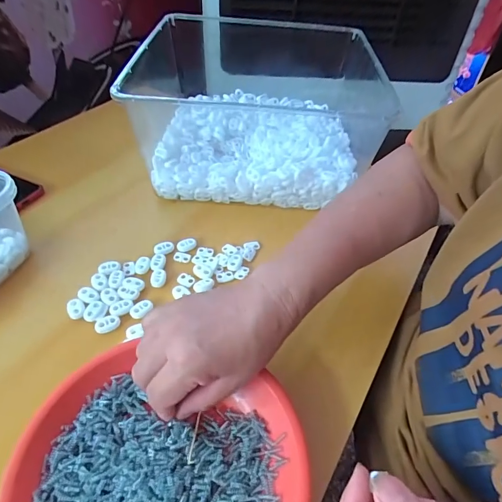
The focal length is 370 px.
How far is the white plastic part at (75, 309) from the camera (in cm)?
35.3
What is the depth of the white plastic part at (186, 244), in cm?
41.9
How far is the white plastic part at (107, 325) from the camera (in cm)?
34.6
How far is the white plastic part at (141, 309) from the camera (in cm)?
35.8
